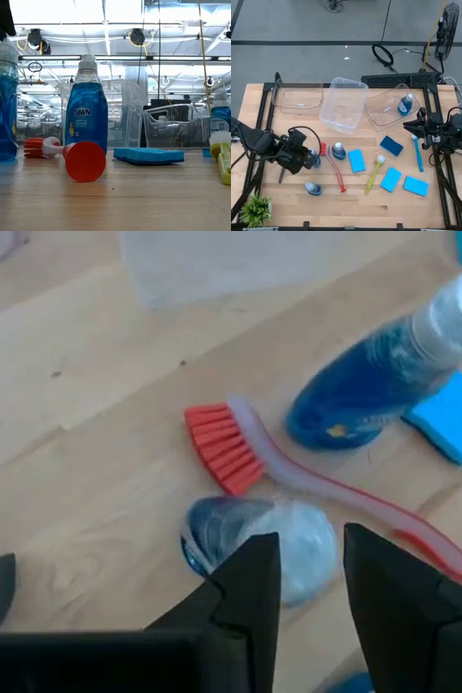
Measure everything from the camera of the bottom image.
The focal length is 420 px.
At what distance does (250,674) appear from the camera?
0.196 ft

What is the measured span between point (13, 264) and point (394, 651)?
0.334m

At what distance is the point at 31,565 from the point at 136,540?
63 millimetres

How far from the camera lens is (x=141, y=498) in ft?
0.918

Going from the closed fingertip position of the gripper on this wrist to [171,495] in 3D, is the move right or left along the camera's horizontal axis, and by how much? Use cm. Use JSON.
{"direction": "left", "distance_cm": 5.9}

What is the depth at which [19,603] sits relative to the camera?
258 millimetres

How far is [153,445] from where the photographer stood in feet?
0.945

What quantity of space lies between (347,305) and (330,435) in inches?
5.09

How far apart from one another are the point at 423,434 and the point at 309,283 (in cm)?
15.2

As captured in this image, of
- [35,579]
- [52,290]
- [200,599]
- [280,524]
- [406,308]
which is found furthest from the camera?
[406,308]

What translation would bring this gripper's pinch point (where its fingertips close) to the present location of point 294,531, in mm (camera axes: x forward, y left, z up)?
(15, 1, -1)

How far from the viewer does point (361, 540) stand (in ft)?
0.299

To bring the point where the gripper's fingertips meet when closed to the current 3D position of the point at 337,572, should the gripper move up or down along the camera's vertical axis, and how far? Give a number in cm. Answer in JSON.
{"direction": "down", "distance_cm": 5.9}

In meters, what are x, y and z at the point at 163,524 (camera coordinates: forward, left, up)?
(0.279, 0.044, -0.041)

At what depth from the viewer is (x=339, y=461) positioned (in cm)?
30.6

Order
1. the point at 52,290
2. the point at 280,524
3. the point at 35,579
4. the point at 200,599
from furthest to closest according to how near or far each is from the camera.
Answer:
the point at 52,290 → the point at 35,579 → the point at 280,524 → the point at 200,599

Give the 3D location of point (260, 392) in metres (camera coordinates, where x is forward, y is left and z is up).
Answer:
(0.307, -0.022, 0.051)

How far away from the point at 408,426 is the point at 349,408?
0.387ft

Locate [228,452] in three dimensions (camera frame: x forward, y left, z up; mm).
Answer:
(274, 2, 6)

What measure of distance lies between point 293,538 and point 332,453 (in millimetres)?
194

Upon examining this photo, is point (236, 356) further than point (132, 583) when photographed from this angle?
Yes

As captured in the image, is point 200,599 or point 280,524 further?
point 280,524

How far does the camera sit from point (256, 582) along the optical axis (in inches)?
2.88

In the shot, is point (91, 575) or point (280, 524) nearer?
point (280, 524)

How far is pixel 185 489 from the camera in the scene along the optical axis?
28.5 centimetres

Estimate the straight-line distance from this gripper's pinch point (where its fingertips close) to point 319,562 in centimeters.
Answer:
1.8

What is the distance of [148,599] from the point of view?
26.8 cm
